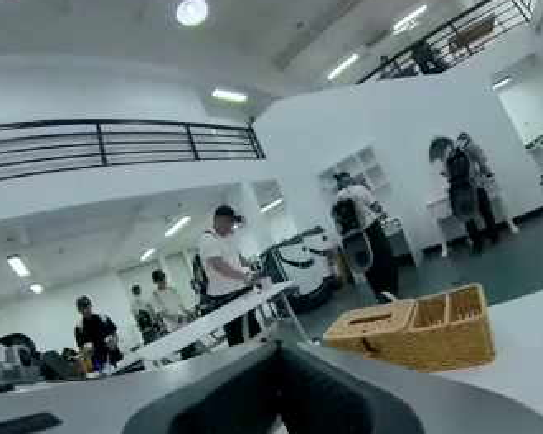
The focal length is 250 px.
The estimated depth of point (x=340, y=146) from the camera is 154.7 inches.
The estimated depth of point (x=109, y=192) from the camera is 113.0 inches.
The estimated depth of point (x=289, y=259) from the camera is 140.3 inches.
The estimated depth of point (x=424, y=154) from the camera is 124.1 inches.
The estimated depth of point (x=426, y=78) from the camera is 117.8 inches.
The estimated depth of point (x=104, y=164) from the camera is 121.6 inches.
